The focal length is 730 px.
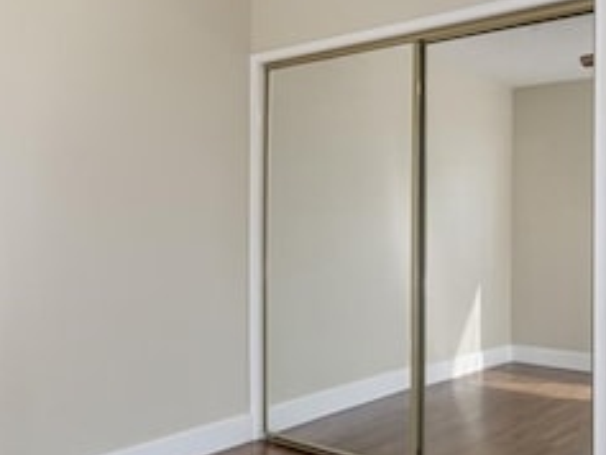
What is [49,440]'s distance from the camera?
10.1ft

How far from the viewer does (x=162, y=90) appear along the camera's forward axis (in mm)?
3590

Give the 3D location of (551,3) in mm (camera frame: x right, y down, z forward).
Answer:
(995, -913, 3105)

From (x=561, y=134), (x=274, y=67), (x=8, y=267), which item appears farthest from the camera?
(x=274, y=67)

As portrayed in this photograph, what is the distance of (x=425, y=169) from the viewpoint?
368 cm

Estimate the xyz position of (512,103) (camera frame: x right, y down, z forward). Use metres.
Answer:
(0.99, -0.60, 3.63)

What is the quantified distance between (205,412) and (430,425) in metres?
1.18

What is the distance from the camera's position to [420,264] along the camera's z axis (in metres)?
3.68

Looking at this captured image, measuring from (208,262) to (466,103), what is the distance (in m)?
1.54

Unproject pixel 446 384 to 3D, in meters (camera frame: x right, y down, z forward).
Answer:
(0.73, 0.82, 3.91)

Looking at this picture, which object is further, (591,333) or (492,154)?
(492,154)

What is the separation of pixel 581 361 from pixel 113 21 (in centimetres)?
263

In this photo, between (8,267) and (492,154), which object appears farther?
(492,154)

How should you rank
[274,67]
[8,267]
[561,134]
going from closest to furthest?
[8,267] < [561,134] < [274,67]

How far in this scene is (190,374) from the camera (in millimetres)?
3745

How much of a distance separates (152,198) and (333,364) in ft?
4.80

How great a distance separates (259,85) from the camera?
4132 mm

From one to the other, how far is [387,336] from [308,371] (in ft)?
1.79

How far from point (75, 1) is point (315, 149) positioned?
156cm

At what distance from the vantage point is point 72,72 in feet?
10.4

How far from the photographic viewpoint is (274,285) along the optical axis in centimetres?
417

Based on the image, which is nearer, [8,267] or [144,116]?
[8,267]

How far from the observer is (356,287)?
4.12m
